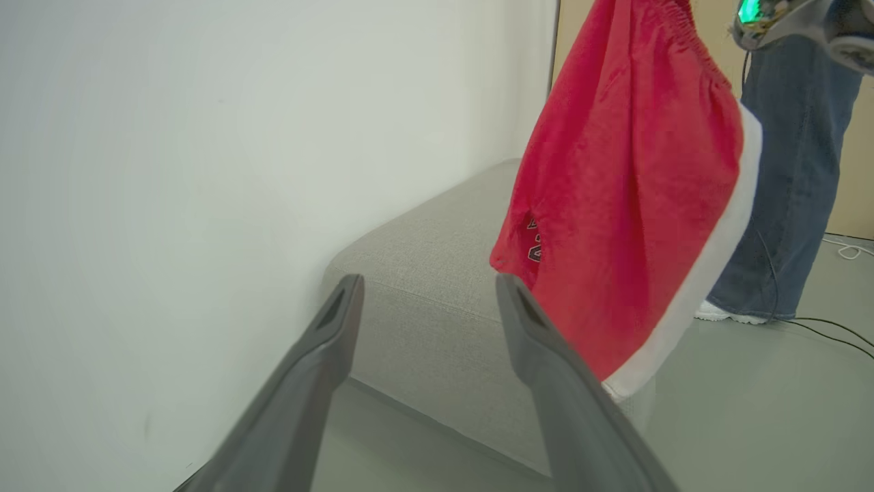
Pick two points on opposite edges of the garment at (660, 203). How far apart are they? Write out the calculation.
Physical size: about 16.5 cm
Endpoints: (527, 147), (740, 238)
Size in pixels = sqrt((740 - 527)^2 + (238 - 147)^2) = 232 px
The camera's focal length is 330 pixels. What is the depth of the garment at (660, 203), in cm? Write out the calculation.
Distance from the camera = focal length * physical size / size in pixels = 330 * 16.5 / 232 = 23.5 cm
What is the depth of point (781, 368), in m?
0.72
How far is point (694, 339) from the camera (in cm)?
82.2
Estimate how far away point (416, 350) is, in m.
0.49
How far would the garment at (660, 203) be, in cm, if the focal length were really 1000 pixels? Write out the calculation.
Distance from the camera = focal length * physical size / size in pixels = 1000 * 16.5 / 232 = 71.1 cm
